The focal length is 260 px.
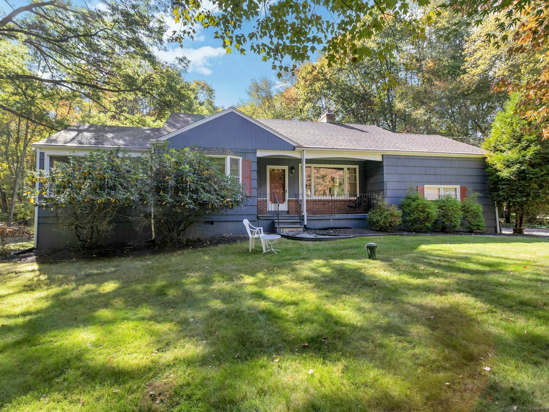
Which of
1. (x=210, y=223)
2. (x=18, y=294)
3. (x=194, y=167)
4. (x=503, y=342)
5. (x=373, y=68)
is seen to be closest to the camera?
(x=503, y=342)

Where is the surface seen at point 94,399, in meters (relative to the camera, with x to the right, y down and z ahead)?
(-1.30, 1.40, 1.86)

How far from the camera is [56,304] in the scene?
11.9ft

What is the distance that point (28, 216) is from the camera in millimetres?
16454

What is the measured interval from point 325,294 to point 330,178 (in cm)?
955

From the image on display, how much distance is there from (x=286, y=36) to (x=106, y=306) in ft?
16.7

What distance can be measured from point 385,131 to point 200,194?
1182cm

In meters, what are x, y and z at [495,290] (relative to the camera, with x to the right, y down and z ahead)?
(2.89, 1.11, 3.37)

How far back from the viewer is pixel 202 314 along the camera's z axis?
3164mm

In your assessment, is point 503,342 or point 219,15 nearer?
point 503,342

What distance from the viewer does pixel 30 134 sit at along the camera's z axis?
17810 millimetres

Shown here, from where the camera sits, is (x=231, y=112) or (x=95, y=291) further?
(x=231, y=112)

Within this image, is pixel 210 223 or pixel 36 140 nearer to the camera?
pixel 210 223

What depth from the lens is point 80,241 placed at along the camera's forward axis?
24.4 feet

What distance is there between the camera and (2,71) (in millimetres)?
10706

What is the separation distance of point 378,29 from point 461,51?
22.4m

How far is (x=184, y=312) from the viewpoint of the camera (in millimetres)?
3255

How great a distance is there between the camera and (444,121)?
21.2 meters

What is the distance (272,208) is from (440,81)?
17269 mm

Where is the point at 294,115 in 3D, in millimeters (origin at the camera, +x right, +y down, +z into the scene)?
(1899, -8568, 24337)

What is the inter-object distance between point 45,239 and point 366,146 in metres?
12.2

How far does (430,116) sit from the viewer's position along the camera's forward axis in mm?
20127

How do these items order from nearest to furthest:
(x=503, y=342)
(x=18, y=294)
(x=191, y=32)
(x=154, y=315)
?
1. (x=503, y=342)
2. (x=154, y=315)
3. (x=18, y=294)
4. (x=191, y=32)
